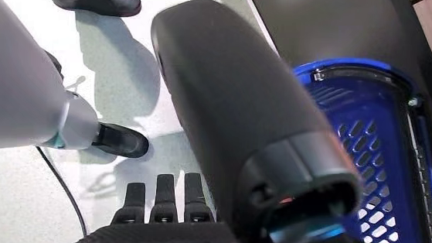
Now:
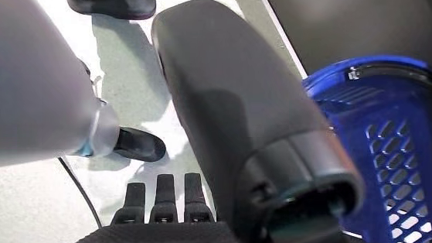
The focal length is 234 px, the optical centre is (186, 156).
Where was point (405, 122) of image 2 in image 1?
[372, 122]
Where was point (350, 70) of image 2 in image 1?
[315, 72]
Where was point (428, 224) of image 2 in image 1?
[393, 218]
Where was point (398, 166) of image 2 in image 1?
[366, 164]
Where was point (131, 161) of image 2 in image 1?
[115, 157]
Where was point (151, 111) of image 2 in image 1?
[134, 107]
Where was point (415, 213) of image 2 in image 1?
[381, 208]
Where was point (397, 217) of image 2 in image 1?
[365, 212]
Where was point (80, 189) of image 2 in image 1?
[63, 184]
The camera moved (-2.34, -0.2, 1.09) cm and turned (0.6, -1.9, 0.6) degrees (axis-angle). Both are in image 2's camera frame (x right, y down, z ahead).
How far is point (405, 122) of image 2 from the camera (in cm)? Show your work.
In image 1: (372, 122)
Lens distortion: small
Corrected for the turn = (372, 122) rotated by (-0.6, 1.9, -0.6) degrees = (384, 122)
Disparity in x = 384 - 405 = -21 px
Pixels from centre = 384 - 186 = 198 px
Depth = (focal length × move right - pixels from centre × move ahead) / disparity = (234 × (-2.34) - 198 × 1.09) / (-21) = (-547.56 - 215.82) / (-21) = -763.38 / (-21) = 36.4 cm
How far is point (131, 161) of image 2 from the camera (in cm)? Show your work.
In image 1: (115, 157)
Lens distortion: small
Corrected for the turn = (115, 157) rotated by (-0.6, 1.9, -0.6) degrees = (123, 160)
Disparity in x = 123 - 131 = -8 px, too small to triangulate
Depth ≈ 56.7 cm
